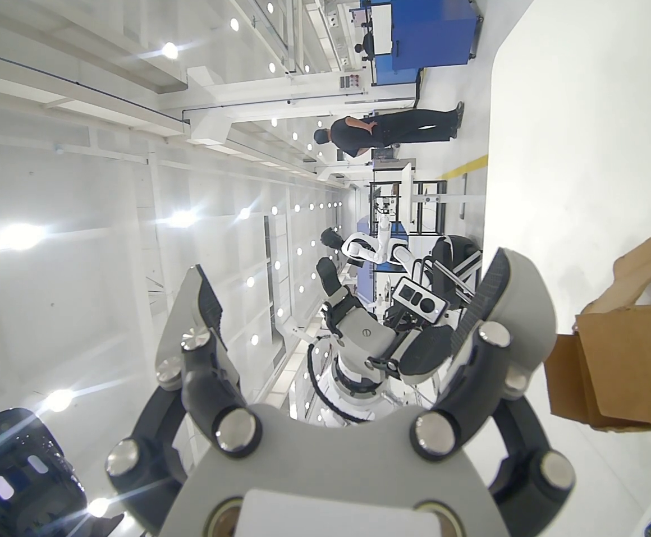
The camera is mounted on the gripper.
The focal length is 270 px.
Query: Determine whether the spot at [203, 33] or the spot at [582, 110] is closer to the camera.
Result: The spot at [582, 110].
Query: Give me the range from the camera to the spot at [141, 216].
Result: 423 centimeters.
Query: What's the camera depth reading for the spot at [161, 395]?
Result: 8 centimeters.
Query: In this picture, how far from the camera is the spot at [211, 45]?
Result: 438 centimeters.
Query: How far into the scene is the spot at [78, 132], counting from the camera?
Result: 337 centimeters.
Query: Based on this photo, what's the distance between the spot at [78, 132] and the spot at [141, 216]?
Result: 136 centimeters.
